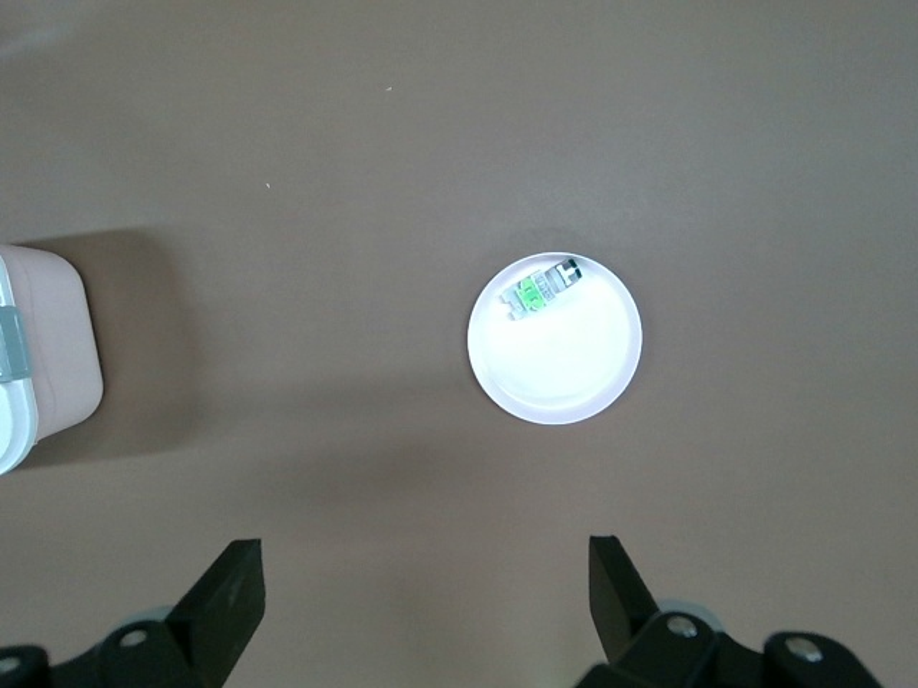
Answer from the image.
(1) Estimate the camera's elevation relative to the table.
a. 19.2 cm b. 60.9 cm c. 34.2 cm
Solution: b
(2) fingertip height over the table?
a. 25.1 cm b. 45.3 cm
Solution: b
